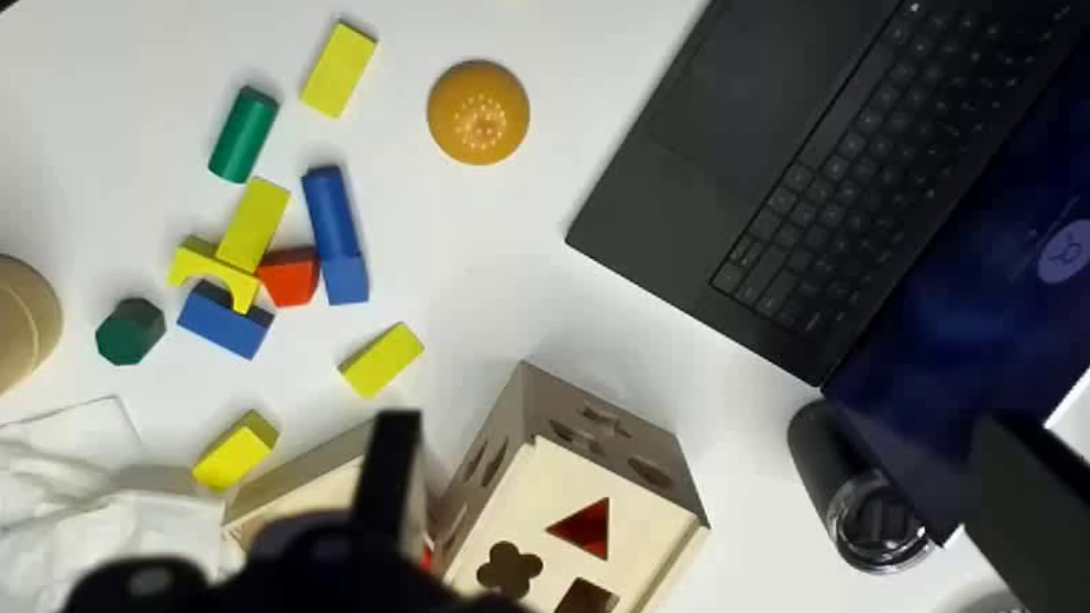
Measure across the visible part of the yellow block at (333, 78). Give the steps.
Actual size ~ 5.9 cm
Edges: (318, 110), (357, 32)
Size in pixels = sqrt((357 - 318)**2 + (110 - 32)**2) = 87 px
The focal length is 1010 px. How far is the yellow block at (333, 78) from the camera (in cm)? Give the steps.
Depth = focal length * actual size / size in pixels = 1010 * 5.9 / 87 = 68.5 cm
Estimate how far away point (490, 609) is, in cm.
9.7
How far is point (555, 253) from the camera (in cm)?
75.3
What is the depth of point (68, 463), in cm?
80.9
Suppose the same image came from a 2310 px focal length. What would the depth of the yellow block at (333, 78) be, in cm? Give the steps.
Depth = focal length * actual size / size in pixels = 2310 * 5.9 / 87 = 156.7 cm
